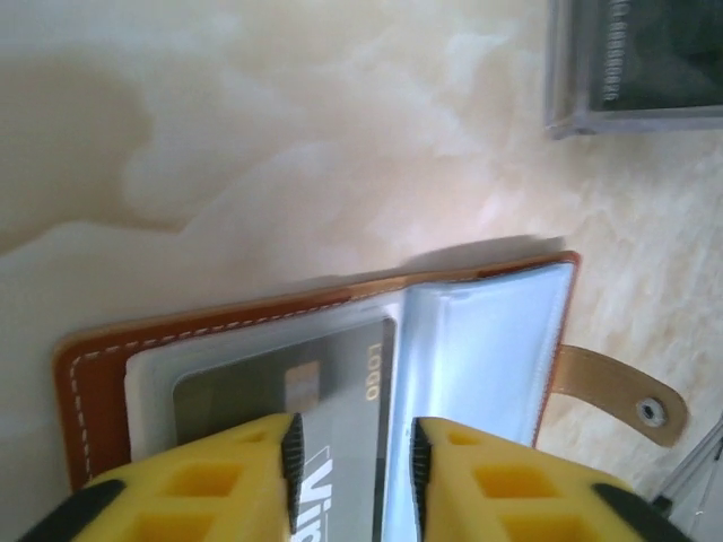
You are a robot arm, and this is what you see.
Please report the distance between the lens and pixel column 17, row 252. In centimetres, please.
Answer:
6.5
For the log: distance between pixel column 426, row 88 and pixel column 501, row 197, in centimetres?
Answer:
4.4
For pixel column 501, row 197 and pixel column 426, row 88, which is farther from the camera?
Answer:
pixel column 501, row 197
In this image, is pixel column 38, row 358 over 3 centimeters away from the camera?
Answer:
Yes
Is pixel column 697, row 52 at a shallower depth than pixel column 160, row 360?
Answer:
No
